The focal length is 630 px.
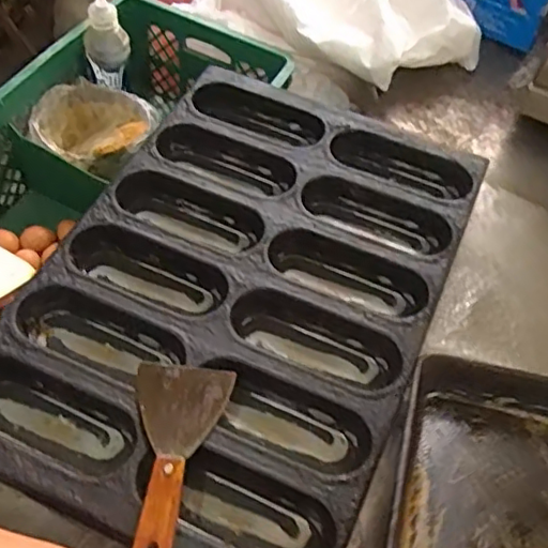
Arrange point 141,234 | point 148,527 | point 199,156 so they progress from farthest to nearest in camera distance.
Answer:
1. point 199,156
2. point 141,234
3. point 148,527

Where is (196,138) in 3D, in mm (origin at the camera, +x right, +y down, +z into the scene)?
(-102, -175, 839)

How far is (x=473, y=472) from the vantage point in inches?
23.19

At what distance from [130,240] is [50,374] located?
19.0 cm

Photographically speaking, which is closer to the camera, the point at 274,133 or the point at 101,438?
the point at 101,438

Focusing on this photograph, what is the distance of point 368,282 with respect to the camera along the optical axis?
732 mm

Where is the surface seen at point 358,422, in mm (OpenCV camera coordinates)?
(81, 144, 602)

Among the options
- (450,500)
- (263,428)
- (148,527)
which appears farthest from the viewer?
(263,428)

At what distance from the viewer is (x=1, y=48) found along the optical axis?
77.08 inches

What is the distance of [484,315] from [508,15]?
0.59 metres

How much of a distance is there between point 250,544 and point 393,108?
704 millimetres

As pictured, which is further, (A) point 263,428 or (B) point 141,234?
(B) point 141,234

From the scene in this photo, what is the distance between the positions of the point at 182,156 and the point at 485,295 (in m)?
0.42

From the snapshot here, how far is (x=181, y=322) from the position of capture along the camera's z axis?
2.119ft

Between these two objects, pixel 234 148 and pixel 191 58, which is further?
pixel 191 58

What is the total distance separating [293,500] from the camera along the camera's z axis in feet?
1.85

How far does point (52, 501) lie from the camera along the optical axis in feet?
1.72

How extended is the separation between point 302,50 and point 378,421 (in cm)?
66.0

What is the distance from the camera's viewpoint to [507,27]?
1079 millimetres

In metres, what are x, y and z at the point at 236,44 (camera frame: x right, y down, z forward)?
(-0.065, -0.386, 1.102)

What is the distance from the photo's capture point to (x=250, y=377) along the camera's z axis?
24.80 inches

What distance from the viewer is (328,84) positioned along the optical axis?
1.10m

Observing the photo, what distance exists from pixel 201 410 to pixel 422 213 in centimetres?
37.8
